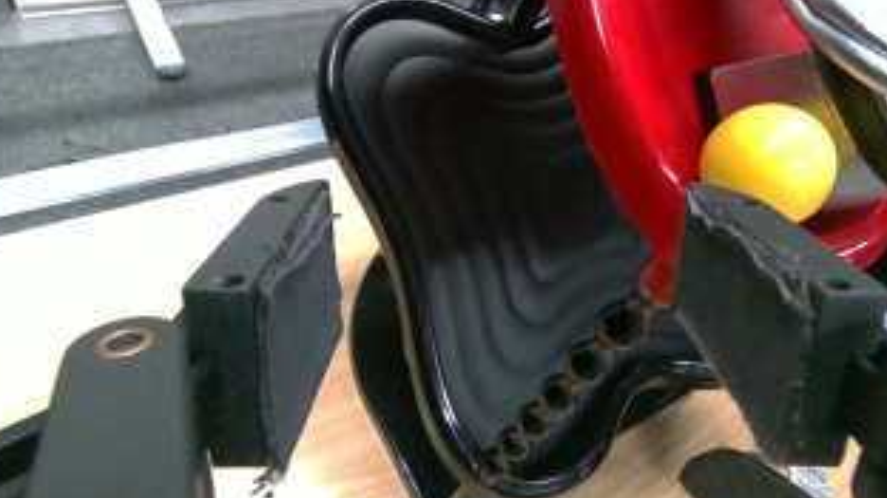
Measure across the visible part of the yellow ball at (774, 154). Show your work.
Actual size ≈ 3.0 cm
Opposite edges: (714, 128), (834, 181)
Apparent size = √((834 − 714)² + (181 − 128)²) = 131 px
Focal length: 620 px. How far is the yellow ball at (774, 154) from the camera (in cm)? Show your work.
Depth = focal length × actual size ÷ apparent size = 620 × 3.0 ÷ 131 = 14.2 cm
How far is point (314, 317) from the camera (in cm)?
9.5
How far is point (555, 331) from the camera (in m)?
0.38
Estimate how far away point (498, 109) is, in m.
0.39
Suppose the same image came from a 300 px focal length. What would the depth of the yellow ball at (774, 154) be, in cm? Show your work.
Depth = focal length × actual size ÷ apparent size = 300 × 3.0 ÷ 131 = 6.9 cm
